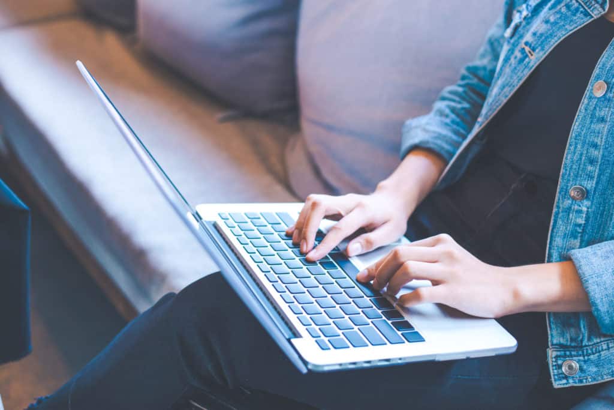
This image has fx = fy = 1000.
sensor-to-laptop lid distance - 1003 mm
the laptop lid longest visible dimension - 359 mm
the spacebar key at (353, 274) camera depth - 991 mm
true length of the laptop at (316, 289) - 482 mm
